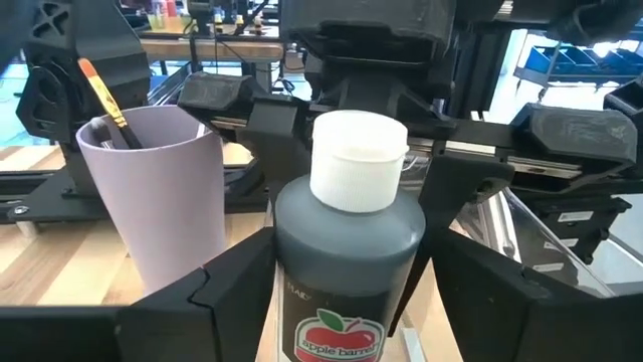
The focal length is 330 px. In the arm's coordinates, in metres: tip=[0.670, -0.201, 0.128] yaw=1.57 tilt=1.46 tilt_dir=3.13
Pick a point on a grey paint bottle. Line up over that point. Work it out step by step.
Grey paint bottle: at (346, 250)
Where the gripper would land: (353, 240)
Error right in the picture ~ -0.004 m
Error up in the picture ~ -0.023 m
Picture right, in the arm's axes = (cos(yaw), sin(yaw)) = (cos(1.57), sin(1.57)) = (0.001, 1.000)
Picture up, in the arm's axes = (-sin(yaw), cos(yaw)) = (-1.000, 0.001)
Move = error right * picture right + error up * picture up = -0.004 * (0.001, 1.000) + (-0.023) * (-1.000, 0.001) = (0.023, -0.004) m
Target = tip + move = (0.670, -0.201) + (0.023, -0.004) = (0.693, -0.205) m
Distance to move = sqrt(0.023**2 + (-0.004)**2) = 0.023 m
Lined up to begin with (within 0.02 m)? 0.023 >= 0.02, so no
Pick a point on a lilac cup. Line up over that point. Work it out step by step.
Lilac cup: at (161, 191)
Where the gripper would land: (353, 240)
Error right in the picture ~ -0.095 m
Error up in the picture ~ 0.062 m
Picture right, in the arm's axes = (cos(yaw), sin(yaw)) = (cos(1.57), sin(1.57)) = (0.001, 1.000)
Picture up, in the arm's axes = (-sin(yaw), cos(yaw)) = (-1.000, 0.001)
Move = error right * picture right + error up * picture up = -0.095 * (0.001, 1.000) + 0.062 * (-1.000, 0.001) = (-0.062, -0.095) m
Target = tip + move = (0.670, -0.201) + (-0.062, -0.095) = (0.608, -0.296) m
Distance to move = sqrt((-0.062)**2 + (-0.095)**2) = 0.113 m
Lined up to begin with (within 0.02 m)? 0.113 >= 0.02, so no
